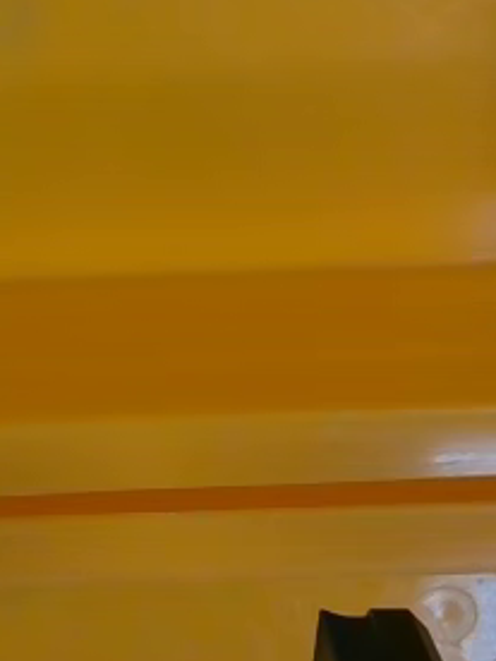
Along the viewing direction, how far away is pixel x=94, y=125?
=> Depth: 21.9 cm.
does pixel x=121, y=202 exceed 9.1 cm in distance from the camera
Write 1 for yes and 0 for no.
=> 1
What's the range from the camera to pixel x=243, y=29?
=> The camera is 21.5 cm from pixel x=243, y=29.
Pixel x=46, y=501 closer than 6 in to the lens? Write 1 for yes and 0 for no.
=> 0
